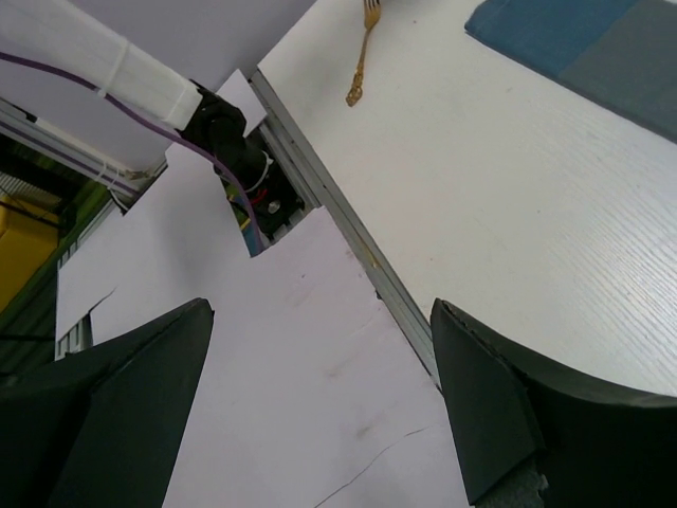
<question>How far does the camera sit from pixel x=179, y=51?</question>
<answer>About 72.0 centimetres.</answer>
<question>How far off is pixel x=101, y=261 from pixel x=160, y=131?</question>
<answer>About 46.6 centimetres.</answer>
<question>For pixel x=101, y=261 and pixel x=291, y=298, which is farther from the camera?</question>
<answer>Pixel x=101, y=261.</answer>
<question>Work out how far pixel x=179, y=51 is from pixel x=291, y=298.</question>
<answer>About 52.6 centimetres.</answer>
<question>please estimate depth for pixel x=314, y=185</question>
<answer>About 53.7 centimetres.</answer>
